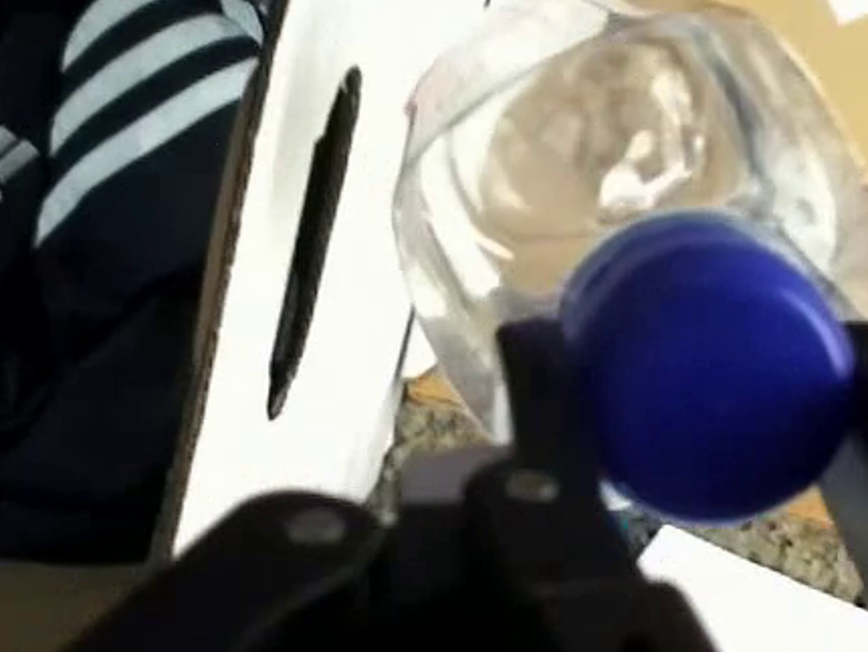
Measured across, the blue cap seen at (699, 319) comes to 2.8 cm.
